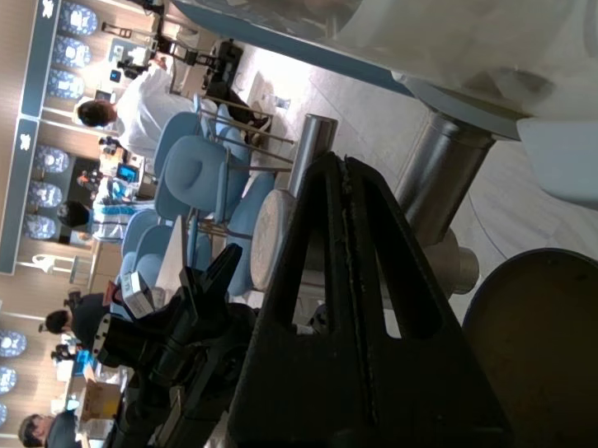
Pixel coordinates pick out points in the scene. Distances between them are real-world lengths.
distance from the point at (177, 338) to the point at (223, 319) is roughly 6.3 centimetres
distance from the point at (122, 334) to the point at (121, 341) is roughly 0.9 centimetres
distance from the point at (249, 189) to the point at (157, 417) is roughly 209.9 centimetres
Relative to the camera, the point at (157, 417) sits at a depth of 78.5 centimetres.
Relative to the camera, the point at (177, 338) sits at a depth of 70.0 centimetres.
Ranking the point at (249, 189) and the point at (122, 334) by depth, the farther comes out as the point at (249, 189).
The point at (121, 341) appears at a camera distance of 70.2 centimetres.
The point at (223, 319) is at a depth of 70.9 centimetres.
